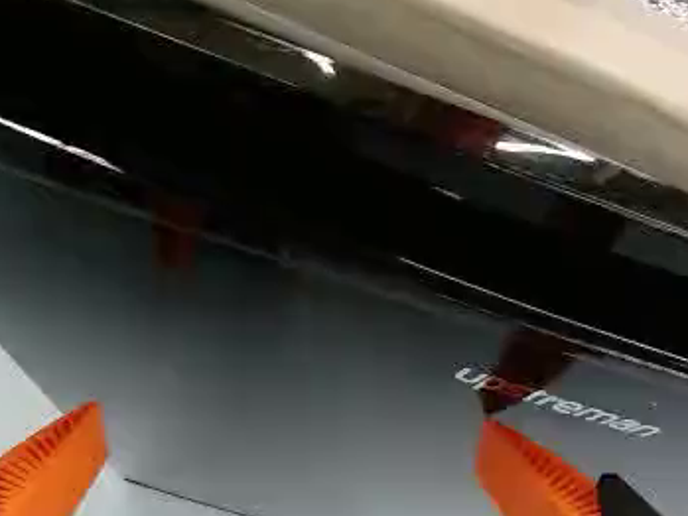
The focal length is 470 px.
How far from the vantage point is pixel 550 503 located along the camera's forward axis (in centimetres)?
13.2

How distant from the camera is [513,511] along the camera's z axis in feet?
0.504

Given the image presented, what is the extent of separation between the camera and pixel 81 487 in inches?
5.61

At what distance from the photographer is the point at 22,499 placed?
11.0 centimetres
